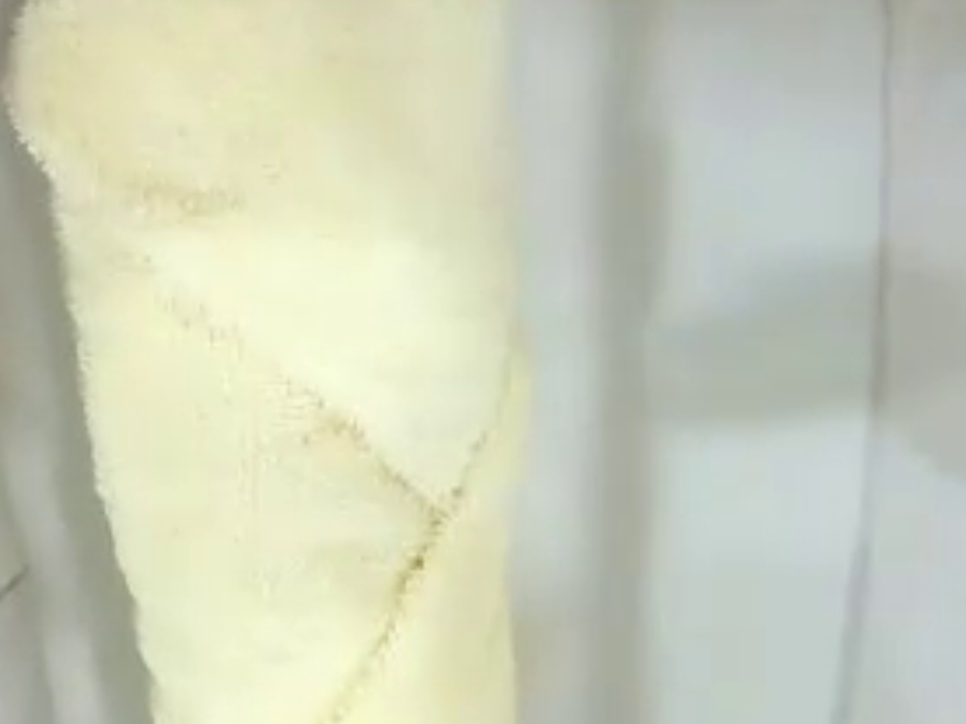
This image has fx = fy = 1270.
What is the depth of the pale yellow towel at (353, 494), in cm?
21.9
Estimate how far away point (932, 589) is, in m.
0.241
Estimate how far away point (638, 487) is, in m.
0.272
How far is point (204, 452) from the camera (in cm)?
20.4
